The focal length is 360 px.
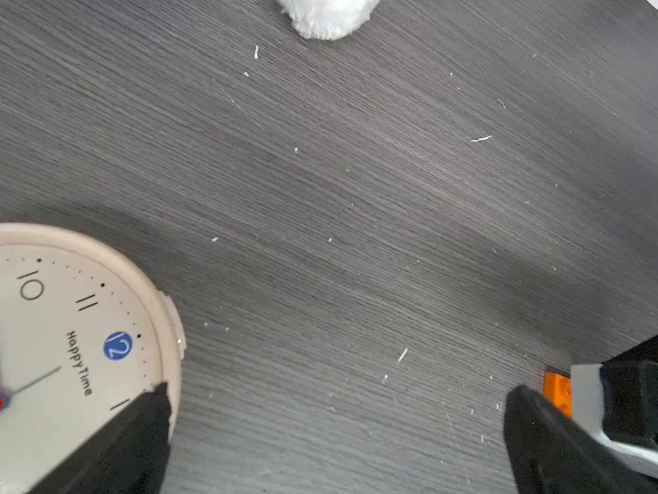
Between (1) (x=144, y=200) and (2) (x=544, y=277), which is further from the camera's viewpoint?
(2) (x=544, y=277)

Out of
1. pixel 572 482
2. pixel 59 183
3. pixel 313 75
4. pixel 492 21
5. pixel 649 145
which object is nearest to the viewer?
pixel 572 482

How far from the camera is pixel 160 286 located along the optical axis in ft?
0.630

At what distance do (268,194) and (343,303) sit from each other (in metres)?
0.078

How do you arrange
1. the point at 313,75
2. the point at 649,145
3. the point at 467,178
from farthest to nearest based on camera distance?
the point at 649,145, the point at 467,178, the point at 313,75

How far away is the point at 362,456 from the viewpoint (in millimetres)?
216

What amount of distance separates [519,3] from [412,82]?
18.6 cm

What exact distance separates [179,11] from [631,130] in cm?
45.1

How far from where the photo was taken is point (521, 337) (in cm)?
27.3

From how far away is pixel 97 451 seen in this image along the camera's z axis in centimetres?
7.6

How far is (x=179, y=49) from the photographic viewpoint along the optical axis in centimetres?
21.6

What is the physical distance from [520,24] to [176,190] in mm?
363

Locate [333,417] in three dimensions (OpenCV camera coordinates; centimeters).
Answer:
(0.3, 8.8, 21.4)

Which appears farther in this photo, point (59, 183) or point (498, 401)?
point (498, 401)

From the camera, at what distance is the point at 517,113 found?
31.9 centimetres

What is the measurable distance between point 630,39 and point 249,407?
56.2 centimetres

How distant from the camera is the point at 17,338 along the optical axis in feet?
0.479

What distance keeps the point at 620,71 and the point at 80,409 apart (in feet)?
1.825

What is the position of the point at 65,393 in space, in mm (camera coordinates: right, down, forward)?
(-104, 54, 150)

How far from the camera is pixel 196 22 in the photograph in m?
0.223

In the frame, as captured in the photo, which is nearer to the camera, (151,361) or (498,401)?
(151,361)

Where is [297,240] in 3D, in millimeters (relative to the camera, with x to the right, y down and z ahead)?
(-19, -5, 224)

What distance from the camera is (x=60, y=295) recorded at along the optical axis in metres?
0.153
